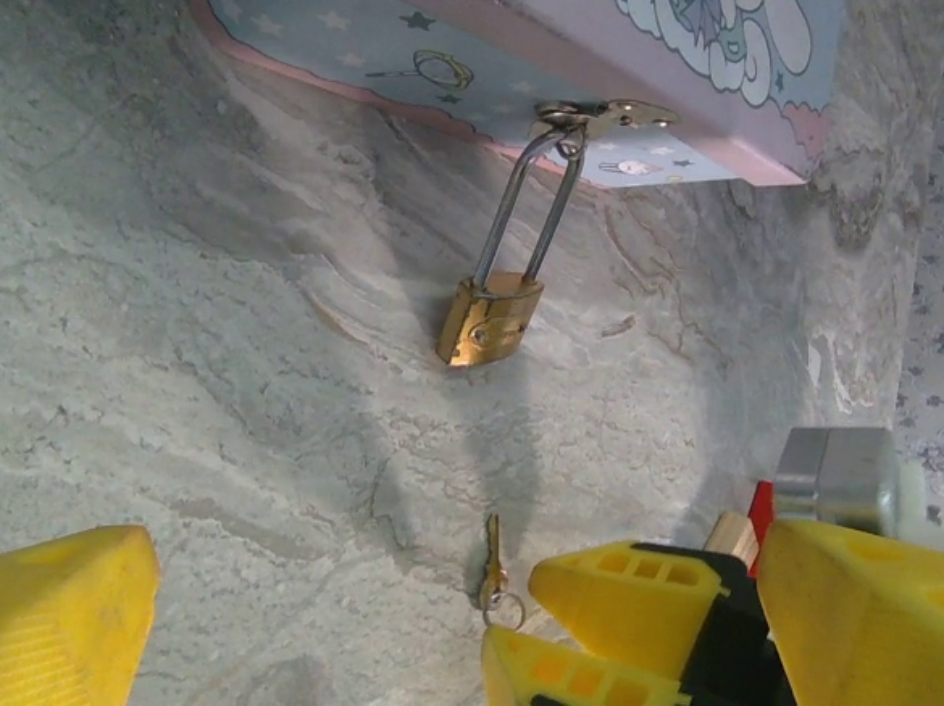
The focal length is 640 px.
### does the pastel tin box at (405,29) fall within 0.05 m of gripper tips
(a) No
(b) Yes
(a) No

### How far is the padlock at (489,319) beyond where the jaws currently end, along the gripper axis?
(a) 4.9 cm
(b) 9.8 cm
(b) 9.8 cm

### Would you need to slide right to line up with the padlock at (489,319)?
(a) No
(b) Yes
(b) Yes

